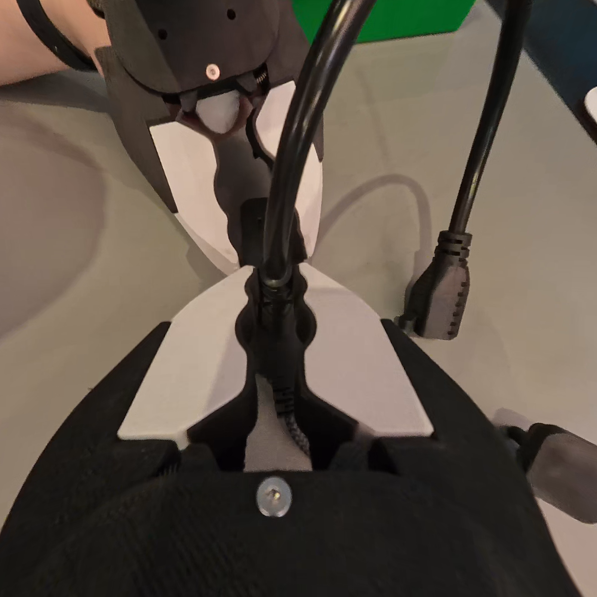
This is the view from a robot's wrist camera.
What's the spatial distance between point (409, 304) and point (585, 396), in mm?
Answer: 121 millimeters
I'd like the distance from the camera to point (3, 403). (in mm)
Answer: 171 millimeters
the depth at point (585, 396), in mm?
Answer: 203 millimeters
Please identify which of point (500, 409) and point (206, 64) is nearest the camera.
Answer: point (206, 64)
